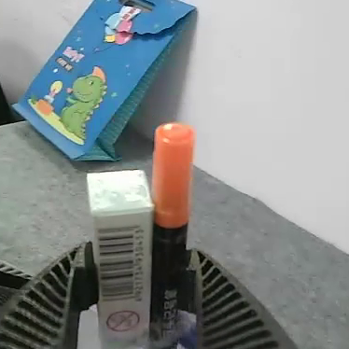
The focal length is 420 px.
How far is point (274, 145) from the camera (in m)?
0.541
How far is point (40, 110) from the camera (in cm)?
65.5
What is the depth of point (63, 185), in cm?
54.3
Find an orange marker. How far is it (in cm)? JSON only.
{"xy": [173, 178], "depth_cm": 10.8}
